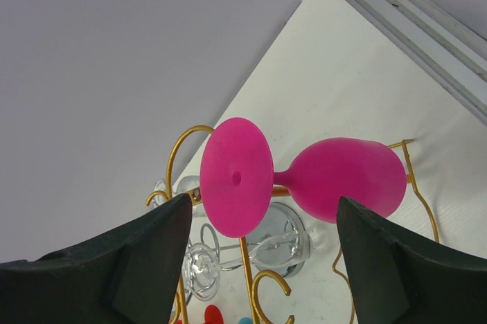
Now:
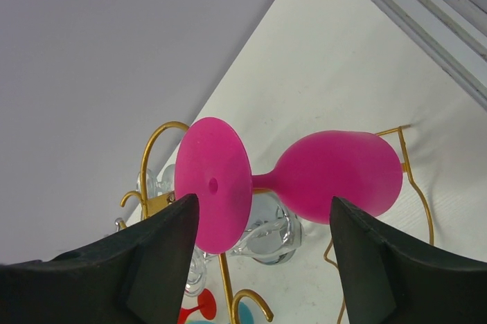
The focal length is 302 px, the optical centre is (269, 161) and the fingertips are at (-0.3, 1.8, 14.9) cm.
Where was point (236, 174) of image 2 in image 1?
[258, 167]
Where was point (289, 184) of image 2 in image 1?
[303, 182]
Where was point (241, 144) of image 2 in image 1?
[265, 140]
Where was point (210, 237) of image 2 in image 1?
[231, 223]
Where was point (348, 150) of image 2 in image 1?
[355, 152]
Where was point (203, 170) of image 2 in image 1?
[227, 165]
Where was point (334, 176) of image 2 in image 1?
[343, 175]
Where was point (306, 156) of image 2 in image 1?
[319, 158]
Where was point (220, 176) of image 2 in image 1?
[243, 169]
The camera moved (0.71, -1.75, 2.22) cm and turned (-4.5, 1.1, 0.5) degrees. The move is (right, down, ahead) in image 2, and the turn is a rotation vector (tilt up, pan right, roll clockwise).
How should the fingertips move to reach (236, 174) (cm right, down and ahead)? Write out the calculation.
In image 1: (258, 167)
Lens distortion: small
Corrected for the turn = (258, 167) rotated by (4.5, -1.1, -0.5) degrees = (252, 143)
Parallax in y = 143 − 174 = -31 px
Pixels from centre = 143 − 161 = -18 px
Depth = (focal length × move down − pixels from centre × move ahead) / parallax = (302 × (-1.75) − (-18) × 2.22) / (-31) = (-528.5 − (-39.96)) / (-31) = -488.54 / (-31) = 15.8 cm
Right of the camera = (x − centre x) × depth / focal length = (236 − 269) × 15.8 / 302 = -1.7 cm
Down from the camera = (y − centre y) × depth / focal length = (174 − 161) × 15.8 / 302 = 0.7 cm
From the fingertips = (right, down, depth) − fingertips = (-1.7, 0.7, 15.8) − (-0.3, 1.8, 14.9) = (-1.4, -1.1, 0.9) cm
Between the fingers? maybe
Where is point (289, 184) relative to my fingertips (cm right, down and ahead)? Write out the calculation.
In image 1: (303, 182)
Lens distortion: small
Corrected for the turn = (303, 182) rotated by (4.5, -1.1, -0.5) degrees = (297, 158)
Parallax in y = 158 − 184 = -26 px
Pixels from centre = 158 − 161 = -3 px
Depth = (focal length × move down − pixels from centre × move ahead) / parallax = (302 × (-1.75) − (-3) × 2.22) / (-26) = (-528.5 − (-6.66)) / (-26) = -521.84 / (-26) = 20.1 cm
Right of the camera = (x − centre x) × depth / focal length = (289 − 269) × 20.1 / 302 = 1.3 cm
Down from the camera = (y − centre y) × depth / focal length = (184 − 161) × 20.1 / 302 = 1.5 cm
From the fingertips = (right, down, depth) − fingertips = (1.3, 1.5, 20.1) − (-0.3, 1.8, 14.9) = (1.6, -0.3, 5.2) cm
Between the fingers? no
